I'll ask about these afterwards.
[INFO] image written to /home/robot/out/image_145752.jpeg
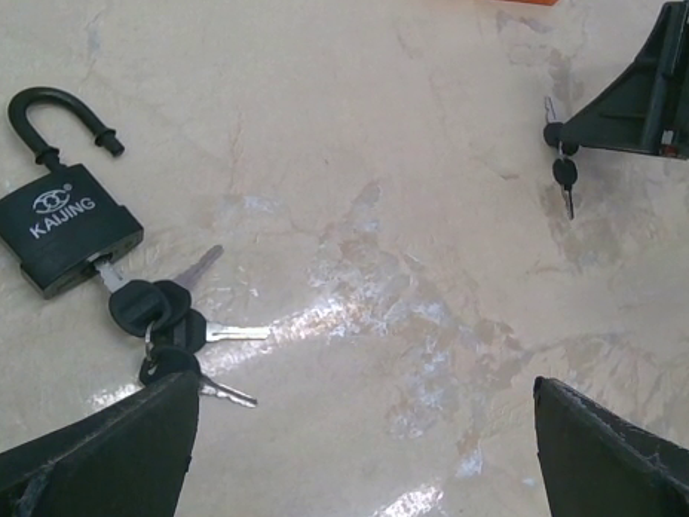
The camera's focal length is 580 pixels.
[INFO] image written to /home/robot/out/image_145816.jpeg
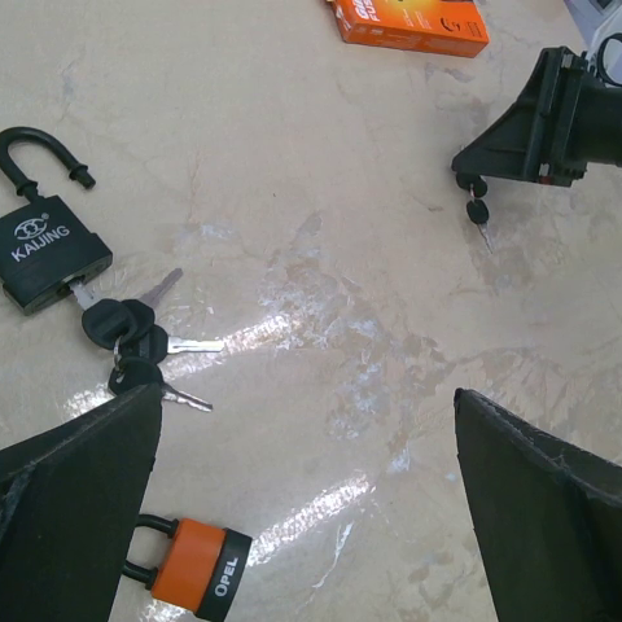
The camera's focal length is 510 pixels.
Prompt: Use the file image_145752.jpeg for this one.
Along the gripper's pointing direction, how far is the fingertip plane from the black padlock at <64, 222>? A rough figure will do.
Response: Roughly 13 centimeters

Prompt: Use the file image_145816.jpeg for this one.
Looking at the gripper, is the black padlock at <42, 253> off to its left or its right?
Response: Left

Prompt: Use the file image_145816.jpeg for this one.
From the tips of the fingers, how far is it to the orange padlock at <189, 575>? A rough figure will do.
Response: Roughly 18 centimeters

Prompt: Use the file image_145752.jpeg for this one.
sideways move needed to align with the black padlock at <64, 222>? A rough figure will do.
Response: Left by 15 centimeters

